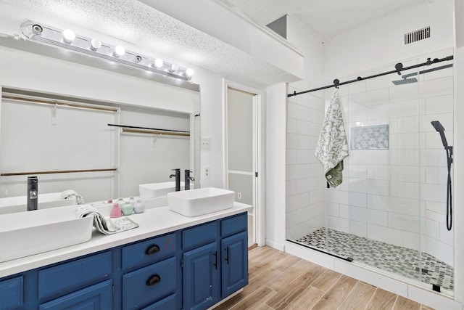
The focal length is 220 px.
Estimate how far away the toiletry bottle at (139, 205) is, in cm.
184.8
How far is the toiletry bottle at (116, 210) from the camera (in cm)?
171.9
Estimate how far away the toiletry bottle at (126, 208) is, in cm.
177.8
